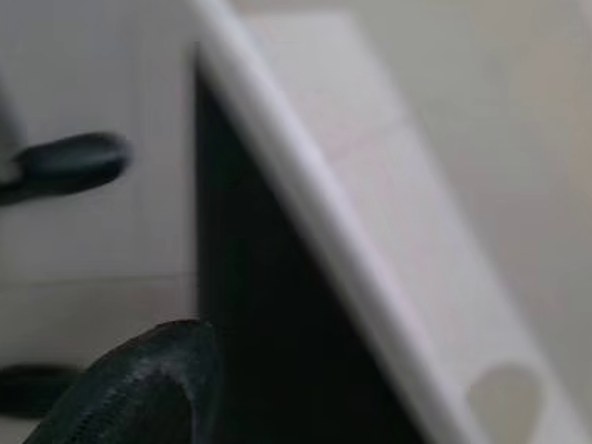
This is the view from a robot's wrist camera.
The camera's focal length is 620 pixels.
From this vantage point, how far off is pixel (457, 254)? Roughly is fine.
Answer: 17 centimetres
Checking: how far is pixel (540, 367) from my camera right now? Roughly is fine.
Answer: 16 centimetres
What's the depth to pixel (386, 85)? Roughly is fine.
Answer: 19 centimetres
Can you tell if pixel (528, 355) is more than 9 centimetres away from the camera?
Answer: Yes
pixel (466, 206) further than 30 centimetres from cam
Answer: No
the depth at pixel (372, 33)? Roughly is fine.
Answer: 19 centimetres
